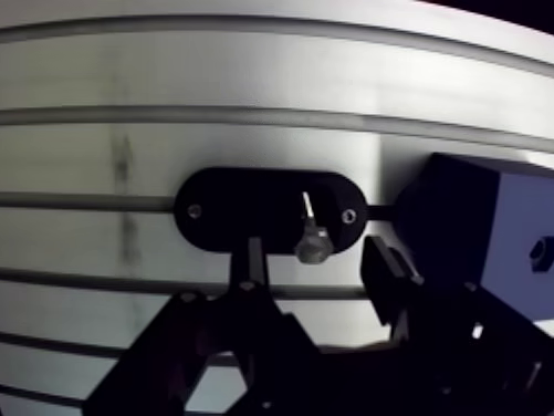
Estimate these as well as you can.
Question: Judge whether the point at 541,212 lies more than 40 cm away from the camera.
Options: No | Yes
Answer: No

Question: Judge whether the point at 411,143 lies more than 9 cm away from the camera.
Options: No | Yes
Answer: Yes

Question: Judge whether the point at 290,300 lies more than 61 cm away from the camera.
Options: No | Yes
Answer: No

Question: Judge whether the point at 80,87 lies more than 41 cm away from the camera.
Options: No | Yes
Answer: No

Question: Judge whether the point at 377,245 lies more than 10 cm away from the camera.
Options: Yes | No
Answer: Yes

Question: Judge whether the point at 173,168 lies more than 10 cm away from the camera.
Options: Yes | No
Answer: Yes

